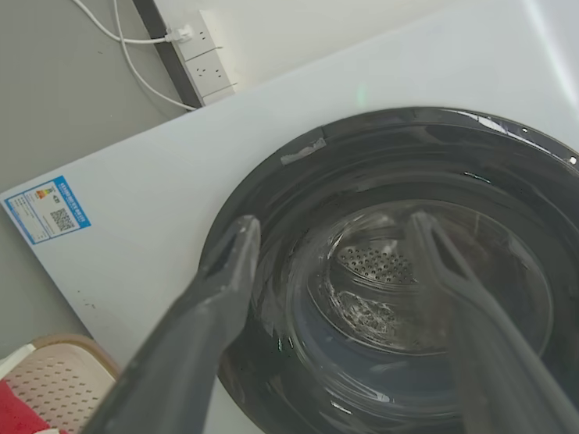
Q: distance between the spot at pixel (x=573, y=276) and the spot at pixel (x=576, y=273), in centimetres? Best guess: 0.4 centimetres.
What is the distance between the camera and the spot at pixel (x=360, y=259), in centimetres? Roughly 48.7 centimetres from the viewpoint.
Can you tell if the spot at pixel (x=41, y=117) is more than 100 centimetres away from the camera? no
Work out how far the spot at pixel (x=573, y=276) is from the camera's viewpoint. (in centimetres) 36.1 centimetres from the camera.
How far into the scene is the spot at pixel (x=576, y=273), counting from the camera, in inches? It's roughly 14.1 inches from the lens.
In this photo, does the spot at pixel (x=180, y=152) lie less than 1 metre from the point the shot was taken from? yes
